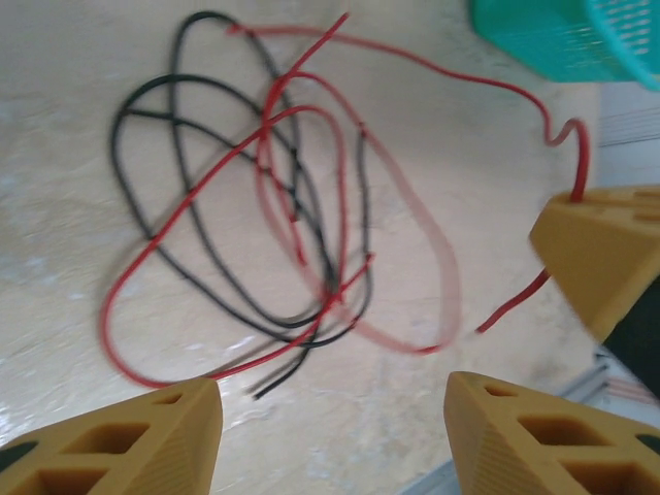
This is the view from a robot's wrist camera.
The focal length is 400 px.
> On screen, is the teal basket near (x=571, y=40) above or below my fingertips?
above
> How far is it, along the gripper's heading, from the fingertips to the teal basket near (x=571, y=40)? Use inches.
12.3 inches
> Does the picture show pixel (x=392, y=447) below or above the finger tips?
below
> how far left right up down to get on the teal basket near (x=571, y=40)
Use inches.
right by 8.1 inches / up by 3.1 inches
